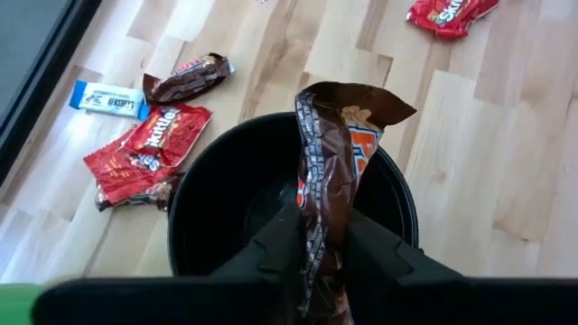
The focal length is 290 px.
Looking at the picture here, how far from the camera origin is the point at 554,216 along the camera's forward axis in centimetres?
26.6

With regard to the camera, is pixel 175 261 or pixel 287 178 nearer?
pixel 175 261

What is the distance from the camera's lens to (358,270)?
0.245ft

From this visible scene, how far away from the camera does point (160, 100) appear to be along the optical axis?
0.305 meters

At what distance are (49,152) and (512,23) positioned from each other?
525 mm

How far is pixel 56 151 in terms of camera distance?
32.3 centimetres

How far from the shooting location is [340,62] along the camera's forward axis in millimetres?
316

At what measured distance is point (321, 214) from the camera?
3.50 inches

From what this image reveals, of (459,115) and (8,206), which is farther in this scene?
(8,206)

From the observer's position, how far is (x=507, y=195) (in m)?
0.273

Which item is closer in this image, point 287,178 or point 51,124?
point 287,178

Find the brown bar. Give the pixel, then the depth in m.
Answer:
(327,171), 0.092 m

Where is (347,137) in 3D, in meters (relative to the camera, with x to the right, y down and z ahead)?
(0.018, -0.009, 0.096)

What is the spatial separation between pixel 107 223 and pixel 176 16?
0.815 feet

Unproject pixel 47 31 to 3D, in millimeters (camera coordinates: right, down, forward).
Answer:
(-300, -165, 356)

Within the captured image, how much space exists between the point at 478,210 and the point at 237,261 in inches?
11.07

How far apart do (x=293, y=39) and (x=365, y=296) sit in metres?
0.310

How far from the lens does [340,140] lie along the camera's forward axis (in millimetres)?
94
